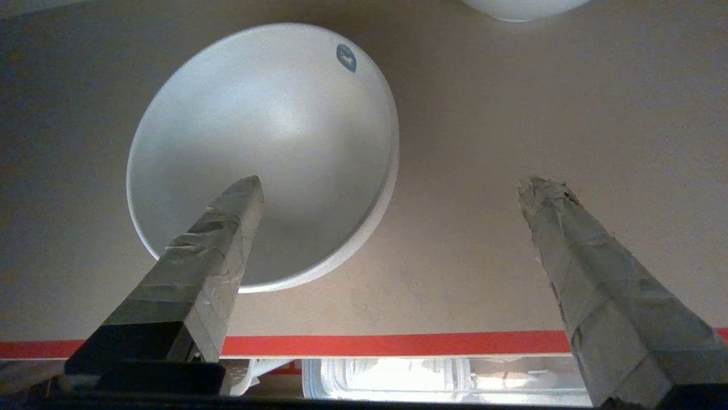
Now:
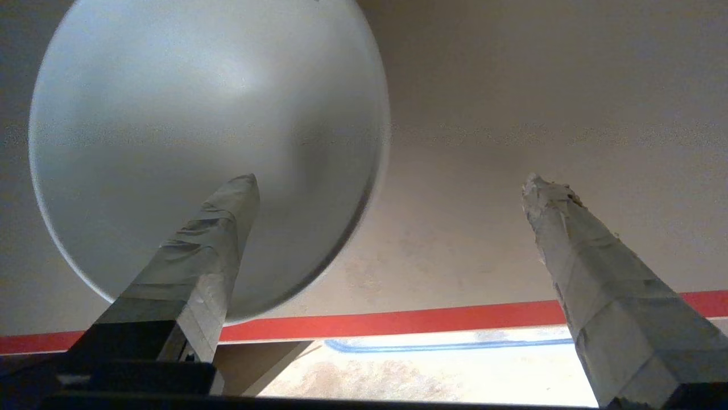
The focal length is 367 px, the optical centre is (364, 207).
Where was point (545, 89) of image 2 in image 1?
[524, 157]
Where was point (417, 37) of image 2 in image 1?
[425, 115]
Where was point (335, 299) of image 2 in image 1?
[340, 321]
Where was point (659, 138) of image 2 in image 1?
[616, 199]
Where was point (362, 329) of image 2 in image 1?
[362, 350]
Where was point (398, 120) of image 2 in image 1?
[407, 174]
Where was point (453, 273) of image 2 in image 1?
[446, 302]
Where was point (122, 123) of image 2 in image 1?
[192, 152]
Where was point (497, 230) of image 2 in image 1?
[486, 267]
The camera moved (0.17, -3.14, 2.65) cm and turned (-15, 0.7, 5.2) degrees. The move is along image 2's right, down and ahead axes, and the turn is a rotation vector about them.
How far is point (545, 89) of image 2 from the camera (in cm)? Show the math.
In image 1: (524, 157)
Lens distortion: small
Without the rotation = (524, 157) rotated by (15, -0.7, -5.2) degrees = (521, 38)
Shift in y = 38 - 89 = -51 px
Pixels from centre = 38 - 207 = -169 px
Depth = (focal length × move down - pixels from centre × move ahead) / shift = (367 × (-3.14) - (-169) × 2.65) / (-51) = (-1152.38 - (-447.85)) / (-51) = -704.53 / (-51) = 13.8 cm
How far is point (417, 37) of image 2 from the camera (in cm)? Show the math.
In image 1: (425, 115)
Lens distortion: small
Without the rotation = (425, 115) rotated by (15, -0.7, -5.2) degrees = (413, -2)
Shift in y = -2 - 37 = -39 px
Pixels from centre = -2 - 207 = -209 px
Depth = (focal length × move down - pixels from centre × move ahead) / shift = (367 × (-3.14) - (-209) × 2.65) / (-39) = (-1152.38 - (-553.85)) / (-39) = -598.53 / (-39) = 15.3 cm
